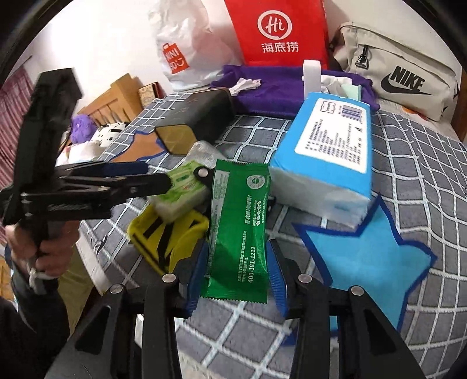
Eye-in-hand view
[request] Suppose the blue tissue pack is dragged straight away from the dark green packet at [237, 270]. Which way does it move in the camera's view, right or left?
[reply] Right
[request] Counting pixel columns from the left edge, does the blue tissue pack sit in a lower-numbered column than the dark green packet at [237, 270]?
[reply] No
